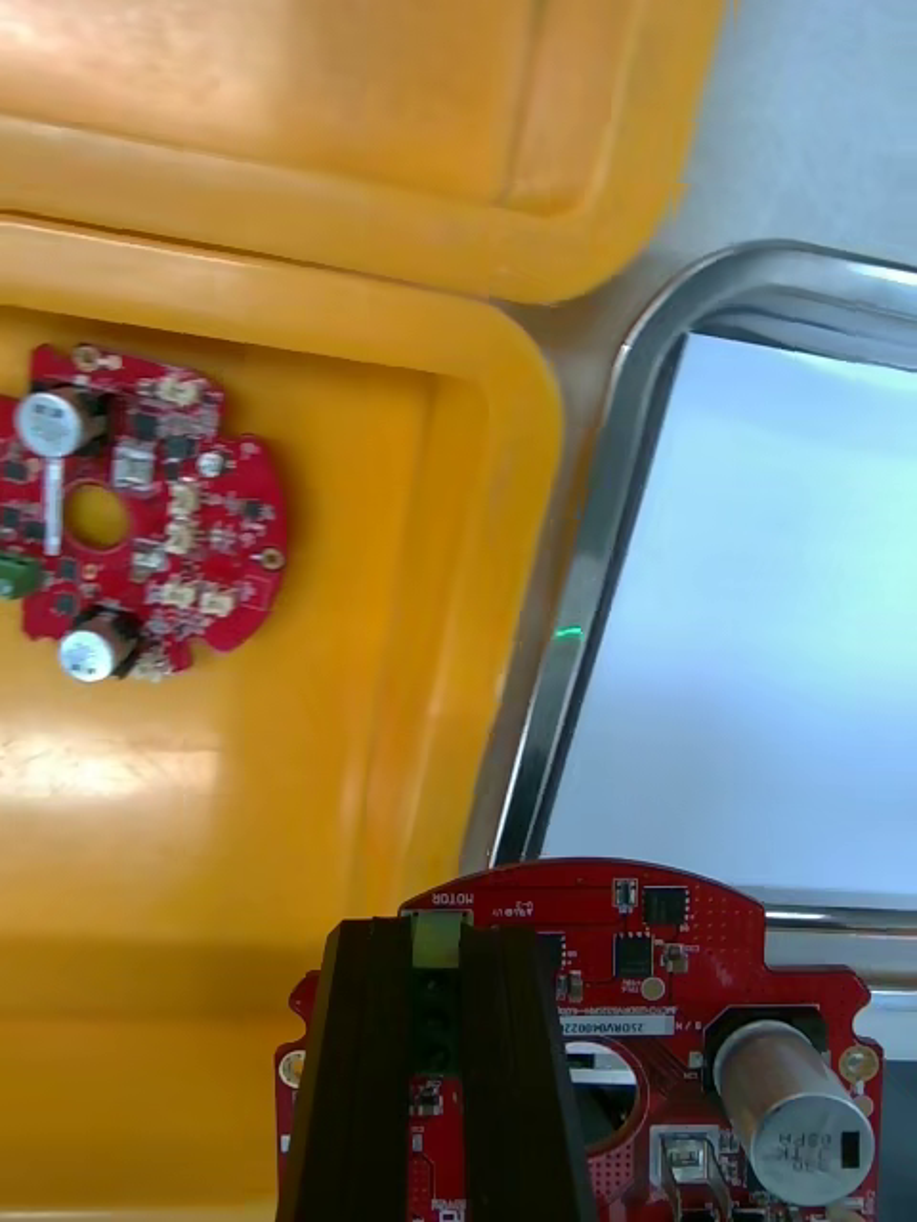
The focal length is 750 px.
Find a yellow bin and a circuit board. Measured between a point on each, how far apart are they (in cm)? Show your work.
Yellow bin: at (157, 898), depth ~ 27.3 cm
Circuit board: at (205, 527), depth ~ 20.6 cm
Gap across the image ~ 13.5 cm
Depth gap = 27.3 - 20.6 = 6.7 cm
Distance = sqrt(gap across the image**2 + depth gap**2) = sqrt(13.5**2 + 6.7**2) = 15.1 cm
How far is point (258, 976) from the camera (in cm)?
29.4
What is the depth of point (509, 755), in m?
0.249
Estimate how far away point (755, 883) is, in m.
0.301
